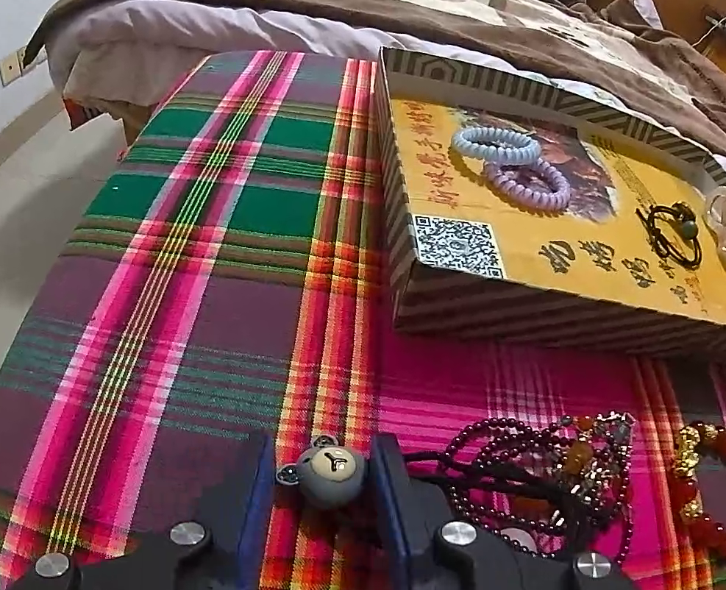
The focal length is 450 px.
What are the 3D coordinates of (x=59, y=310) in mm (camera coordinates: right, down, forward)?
(-115, 4, 144)

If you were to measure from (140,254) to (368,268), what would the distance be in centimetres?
9.5

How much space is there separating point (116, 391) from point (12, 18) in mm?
1476

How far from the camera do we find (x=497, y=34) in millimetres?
714

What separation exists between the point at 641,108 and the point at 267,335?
84.1 cm

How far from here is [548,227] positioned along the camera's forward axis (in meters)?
0.22

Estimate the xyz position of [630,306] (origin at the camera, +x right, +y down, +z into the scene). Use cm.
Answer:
(9.9, 0.2, 14.7)

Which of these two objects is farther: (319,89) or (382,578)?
(319,89)

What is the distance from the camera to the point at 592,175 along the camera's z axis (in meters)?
0.28

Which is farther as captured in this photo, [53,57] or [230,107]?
[53,57]

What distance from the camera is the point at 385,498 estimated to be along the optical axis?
3.39 inches

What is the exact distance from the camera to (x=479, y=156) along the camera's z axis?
23.7cm

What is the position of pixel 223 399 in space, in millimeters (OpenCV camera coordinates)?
(-44, 33, 135)

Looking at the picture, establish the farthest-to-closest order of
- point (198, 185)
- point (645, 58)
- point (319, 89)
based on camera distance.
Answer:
point (645, 58) → point (319, 89) → point (198, 185)

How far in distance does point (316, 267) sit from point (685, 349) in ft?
0.57

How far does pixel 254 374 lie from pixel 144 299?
0.177 feet

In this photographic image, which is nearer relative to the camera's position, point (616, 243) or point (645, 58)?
point (616, 243)

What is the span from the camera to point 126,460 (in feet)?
0.38

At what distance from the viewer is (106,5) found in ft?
1.66

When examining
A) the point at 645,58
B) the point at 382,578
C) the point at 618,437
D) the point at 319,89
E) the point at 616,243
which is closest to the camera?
the point at 382,578

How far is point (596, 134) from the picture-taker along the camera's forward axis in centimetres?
33.1

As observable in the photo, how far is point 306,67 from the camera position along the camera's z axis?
0.33 meters

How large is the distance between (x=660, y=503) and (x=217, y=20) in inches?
27.21
